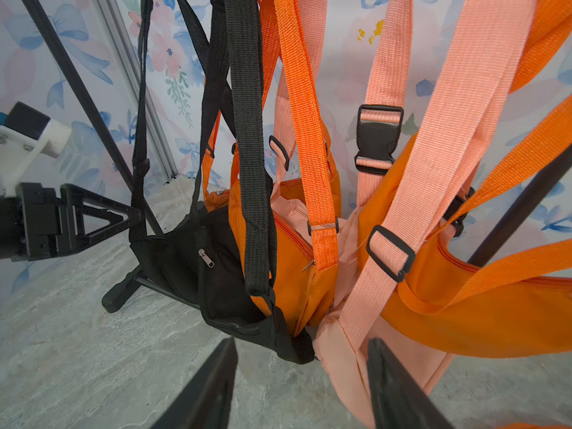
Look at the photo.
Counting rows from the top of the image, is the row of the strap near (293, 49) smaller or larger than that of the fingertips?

The row number is smaller for the strap near (293, 49).

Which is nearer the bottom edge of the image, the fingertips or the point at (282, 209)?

The fingertips are nearer the bottom of the image than the point at (282, 209).

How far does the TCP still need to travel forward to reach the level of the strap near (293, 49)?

About 0.158 meters, forward only.

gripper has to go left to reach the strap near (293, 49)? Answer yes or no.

yes

